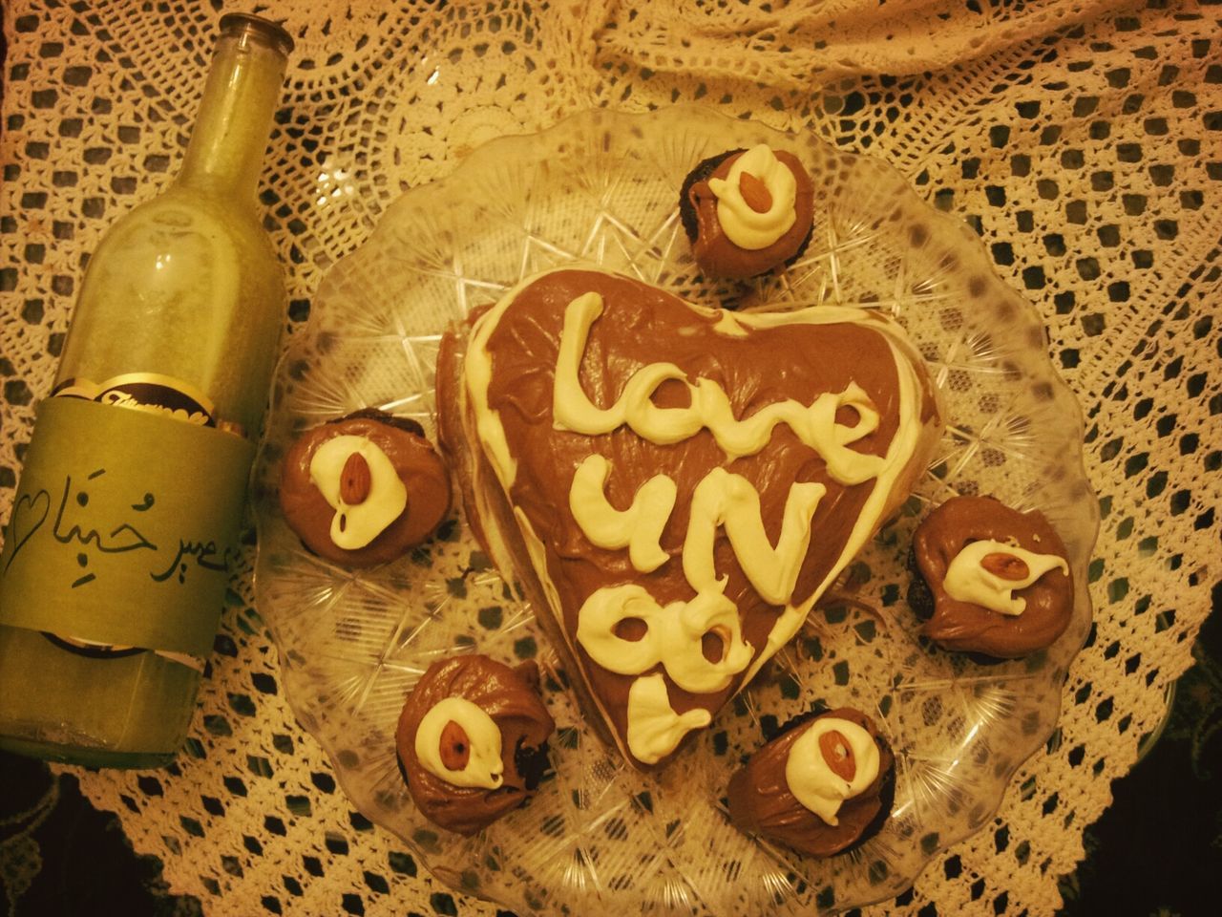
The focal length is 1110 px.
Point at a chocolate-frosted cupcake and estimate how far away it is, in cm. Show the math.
Location: (474, 741)
Opposite edges: (448, 829), (495, 662)
Apparent span = √((495 - 448)² + (829 - 662)²) = 173 px
Physical span ≈ 6.5 cm
Distance = focal length · physical span / apparent span = 1110 · 6.5 / 173 = 41.7 cm
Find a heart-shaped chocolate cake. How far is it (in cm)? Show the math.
Location: (676, 479)
Opposite edges: (463, 493), (925, 459)
Apparent span = √((925 - 463)² + (493 - 459)²) = 463 px
Physical span ≈ 17.1 cm
Distance = focal length · physical span / apparent span = 1110 · 17.1 / 463 = 41.0 cm
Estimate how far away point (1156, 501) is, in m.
0.469
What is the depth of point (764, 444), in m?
0.406
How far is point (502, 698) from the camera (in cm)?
42.0
